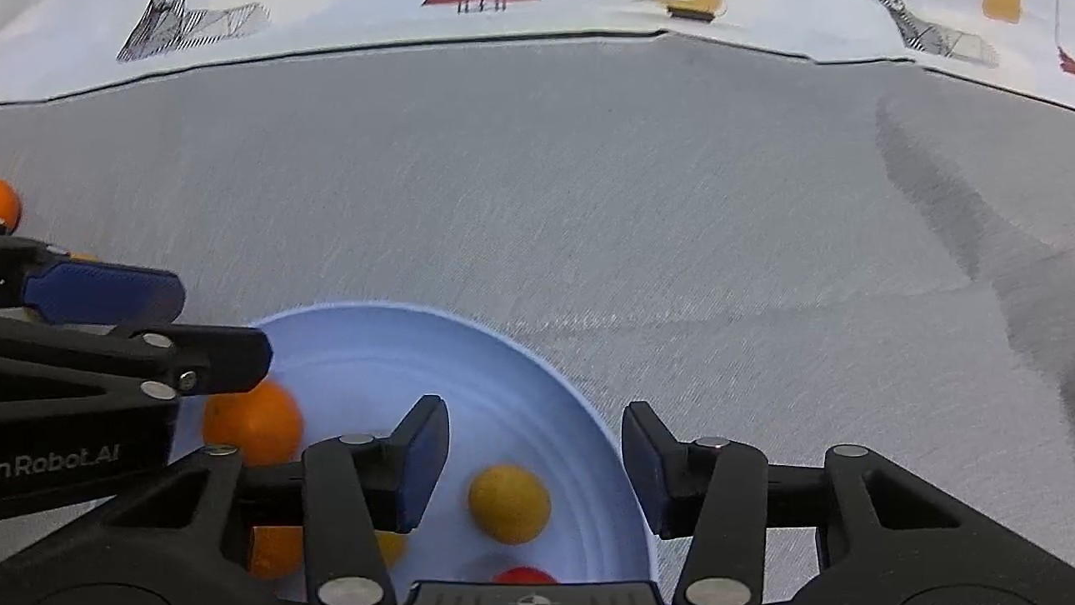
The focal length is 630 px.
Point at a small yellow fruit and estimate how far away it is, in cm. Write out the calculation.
Location: (507, 500)
Opposite edges: (472, 479), (544, 527)
Size in pixels = sqrt((544 - 472)^2 + (527 - 479)^2) = 87 px
True size: about 2.9 cm
Depth = focal length * true size / size in pixels = 630 * 2.9 / 87 = 21.0 cm
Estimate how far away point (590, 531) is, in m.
0.201
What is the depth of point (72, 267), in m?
0.141
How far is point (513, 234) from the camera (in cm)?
28.7
